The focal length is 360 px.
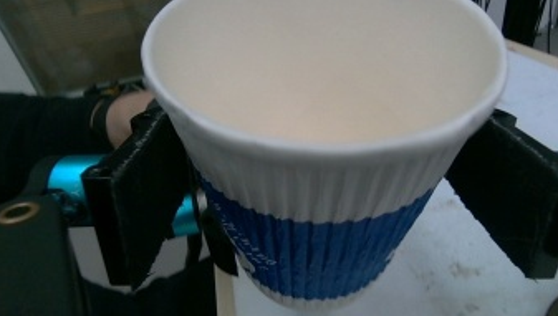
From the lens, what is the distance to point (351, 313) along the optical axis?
263 mm

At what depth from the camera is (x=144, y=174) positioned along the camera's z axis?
8.0 centimetres

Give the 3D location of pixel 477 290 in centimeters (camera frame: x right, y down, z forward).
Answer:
(14.4, 9.6, 25.9)

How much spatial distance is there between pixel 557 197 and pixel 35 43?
2.09 meters

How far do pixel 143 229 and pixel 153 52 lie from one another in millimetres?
38

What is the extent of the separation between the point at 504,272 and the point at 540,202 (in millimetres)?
238

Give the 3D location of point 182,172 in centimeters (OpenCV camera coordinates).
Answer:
(-2.6, 0.4, 10.0)

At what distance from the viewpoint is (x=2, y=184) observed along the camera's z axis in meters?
0.34

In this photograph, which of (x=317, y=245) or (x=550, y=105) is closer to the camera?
(x=317, y=245)

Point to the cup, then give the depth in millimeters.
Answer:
(320,235), 73 millimeters

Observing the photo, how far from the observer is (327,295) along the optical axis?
110mm

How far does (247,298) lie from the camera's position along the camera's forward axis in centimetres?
28.9

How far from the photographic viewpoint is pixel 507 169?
0.08m

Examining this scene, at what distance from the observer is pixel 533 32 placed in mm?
1329

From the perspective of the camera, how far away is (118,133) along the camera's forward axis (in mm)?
290

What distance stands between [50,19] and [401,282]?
1.94m

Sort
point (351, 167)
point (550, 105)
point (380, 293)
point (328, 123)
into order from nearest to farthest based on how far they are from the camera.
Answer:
point (351, 167)
point (328, 123)
point (380, 293)
point (550, 105)

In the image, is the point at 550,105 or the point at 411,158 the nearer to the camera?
the point at 411,158
